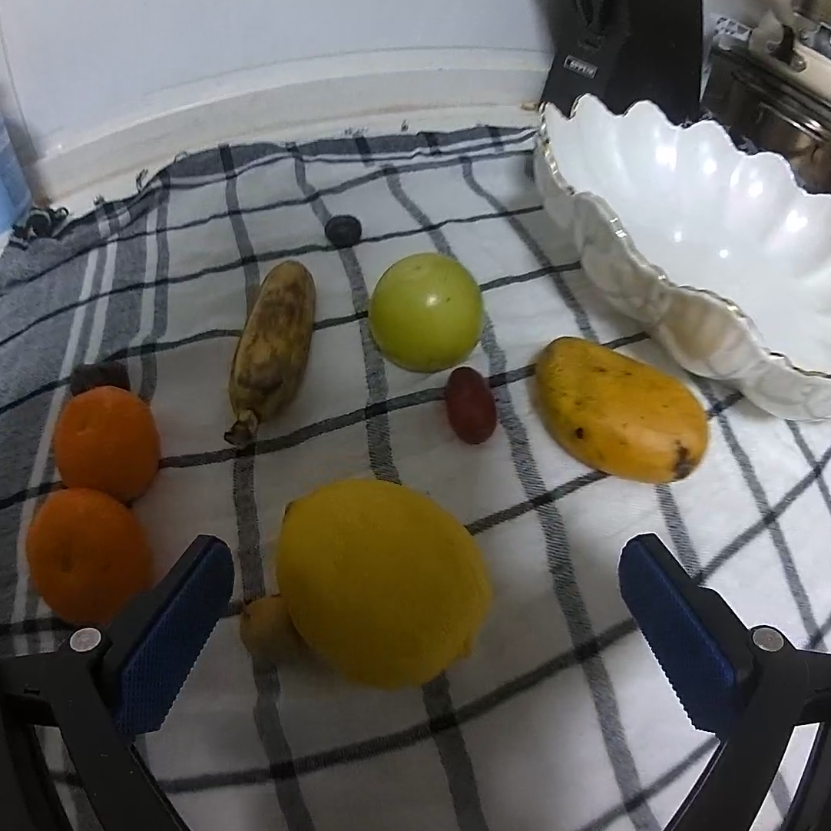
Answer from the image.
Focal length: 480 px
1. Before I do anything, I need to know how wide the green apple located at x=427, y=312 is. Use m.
0.048 m
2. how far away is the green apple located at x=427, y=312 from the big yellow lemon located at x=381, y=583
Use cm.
10.7 cm
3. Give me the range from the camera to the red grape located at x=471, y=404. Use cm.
17.9 cm
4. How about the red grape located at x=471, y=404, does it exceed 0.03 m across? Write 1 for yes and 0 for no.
0
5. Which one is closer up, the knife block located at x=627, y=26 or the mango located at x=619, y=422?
the mango
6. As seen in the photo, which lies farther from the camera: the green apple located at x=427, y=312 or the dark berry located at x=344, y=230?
the dark berry
